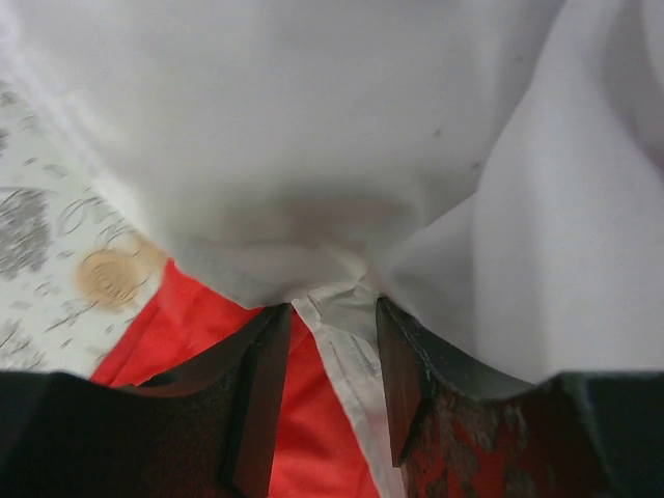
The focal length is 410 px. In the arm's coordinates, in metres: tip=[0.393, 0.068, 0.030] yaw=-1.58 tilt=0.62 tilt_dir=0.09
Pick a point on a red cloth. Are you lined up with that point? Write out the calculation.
Red cloth: pixel (319, 461)
Where the gripper would land if lowered straight down: (336, 293)
Offset right in the picture ≈ -0.007 m
Offset up in the picture ≈ -0.078 m
Picture right, in the arm's axes = (cos(yaw), sin(yaw)) = (cos(-1.58), sin(-1.58)) = (-0.009, -1.000)
Picture up, in the arm's axes = (-sin(yaw), cos(yaw)) = (1.000, -0.009)
Move = offset right * picture right + offset up * picture up = -0.007 * (-0.009, -1.000) + (-0.078) * (1.000, -0.009) = (-0.078, 0.008) m
Goal = tip + move = (0.393, 0.068) + (-0.078, 0.008) = (0.315, 0.076) m
Length of the move = sqrt((-0.078)^2 + 0.008^2) = 0.078 m
Lined up (within 0.02 m)? 0.078 >= 0.02, so no
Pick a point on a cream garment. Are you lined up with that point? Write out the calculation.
Cream garment: pixel (303, 145)
Where the gripper would land if lowered straight down: (336, 293)
Offset right in the picture ≈ -0.014 m
Offset up in the picture ≈ 0.056 m
Picture right, in the arm's axes = (cos(yaw), sin(yaw)) = (cos(-1.58), sin(-1.58)) = (-0.009, -1.000)
Picture up, in the arm's axes = (-sin(yaw), cos(yaw)) = (1.000, -0.009)
Move = offset right * picture right + offset up * picture up = -0.014 * (-0.009, -1.000) + 0.056 * (1.000, -0.009) = (0.056, 0.013) m
Goal = tip + move = (0.393, 0.068) + (0.056, 0.013) = (0.449, 0.081) m
Length of the move = sqrt(0.056^2 + 0.013^2) = 0.057 m
Lined up (within 0.02 m)? 0.057 >= 0.02, so no
